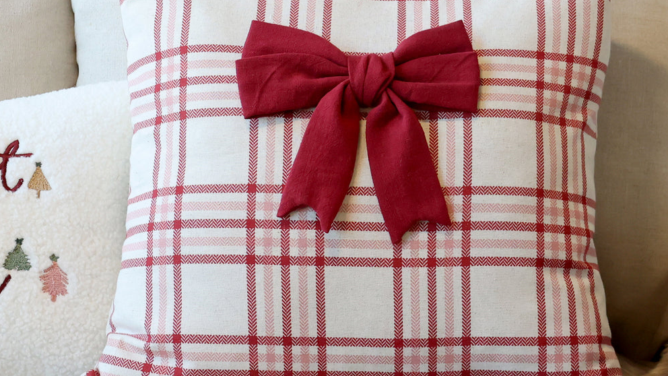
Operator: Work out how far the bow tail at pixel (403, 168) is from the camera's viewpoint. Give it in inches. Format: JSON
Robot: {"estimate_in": 35.4}
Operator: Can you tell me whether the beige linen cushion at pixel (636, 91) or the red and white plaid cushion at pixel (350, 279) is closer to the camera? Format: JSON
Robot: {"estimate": "red and white plaid cushion"}
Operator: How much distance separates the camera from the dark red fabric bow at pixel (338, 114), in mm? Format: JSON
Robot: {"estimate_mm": 909}
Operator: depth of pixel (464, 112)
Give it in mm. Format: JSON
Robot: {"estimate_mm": 924}
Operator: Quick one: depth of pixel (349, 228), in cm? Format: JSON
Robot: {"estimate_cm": 90.1}
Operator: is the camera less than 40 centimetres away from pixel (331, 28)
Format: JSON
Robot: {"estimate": false}
